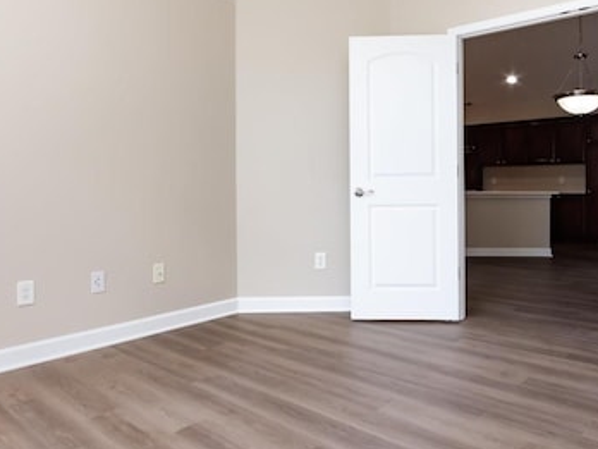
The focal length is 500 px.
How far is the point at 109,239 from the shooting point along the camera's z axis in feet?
10.3

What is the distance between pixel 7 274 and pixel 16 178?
516 mm

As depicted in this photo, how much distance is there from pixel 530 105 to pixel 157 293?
7449 millimetres

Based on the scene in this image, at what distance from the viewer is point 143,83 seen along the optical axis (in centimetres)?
322

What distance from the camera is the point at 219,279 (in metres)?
3.78

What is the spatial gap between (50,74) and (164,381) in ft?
5.89

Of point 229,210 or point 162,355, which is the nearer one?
point 162,355

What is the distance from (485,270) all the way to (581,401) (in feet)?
11.3

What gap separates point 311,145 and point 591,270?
3.65 meters

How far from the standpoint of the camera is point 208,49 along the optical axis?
3.59 metres

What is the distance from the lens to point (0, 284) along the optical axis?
2699mm

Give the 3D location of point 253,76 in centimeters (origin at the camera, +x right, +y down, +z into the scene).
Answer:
(-35, -115, 378)

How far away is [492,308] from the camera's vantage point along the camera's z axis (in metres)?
3.85

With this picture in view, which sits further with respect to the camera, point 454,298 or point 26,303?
point 454,298

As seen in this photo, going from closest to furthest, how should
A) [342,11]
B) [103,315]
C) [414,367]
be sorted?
[414,367]
[103,315]
[342,11]

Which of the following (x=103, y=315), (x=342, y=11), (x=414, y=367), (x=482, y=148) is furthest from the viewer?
(x=482, y=148)

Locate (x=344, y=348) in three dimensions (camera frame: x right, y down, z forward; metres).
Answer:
(0.27, 0.71, 2.98)

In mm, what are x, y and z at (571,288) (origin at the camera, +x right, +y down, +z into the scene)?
(2477, 563, 4546)

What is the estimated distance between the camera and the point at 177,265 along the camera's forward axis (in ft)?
11.5

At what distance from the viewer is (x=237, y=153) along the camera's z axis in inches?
151

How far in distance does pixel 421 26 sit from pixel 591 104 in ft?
11.5

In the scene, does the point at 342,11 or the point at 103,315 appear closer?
the point at 103,315

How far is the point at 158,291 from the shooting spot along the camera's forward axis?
3416 mm
